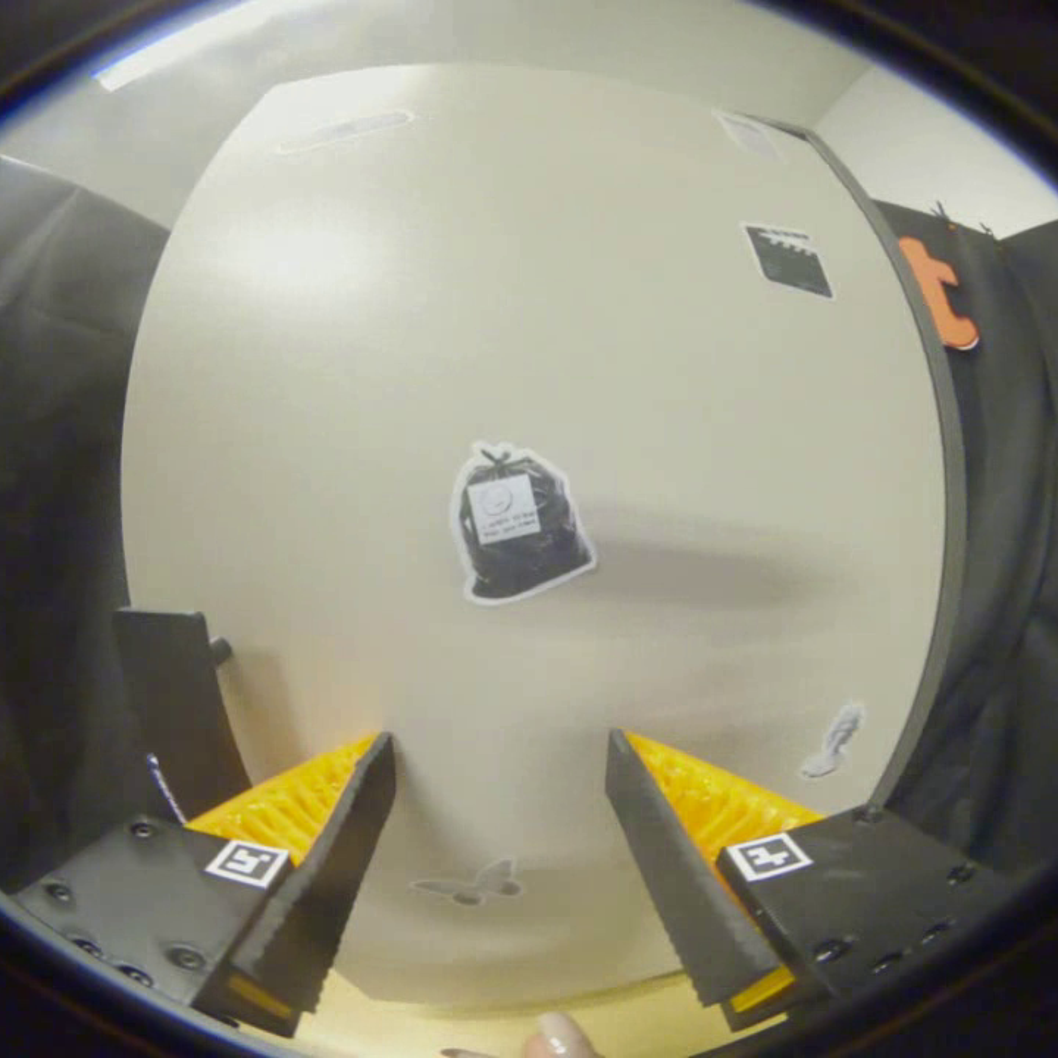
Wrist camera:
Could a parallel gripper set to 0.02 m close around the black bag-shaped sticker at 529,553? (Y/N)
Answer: N
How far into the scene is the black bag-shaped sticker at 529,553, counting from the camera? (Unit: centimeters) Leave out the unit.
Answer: 13.2
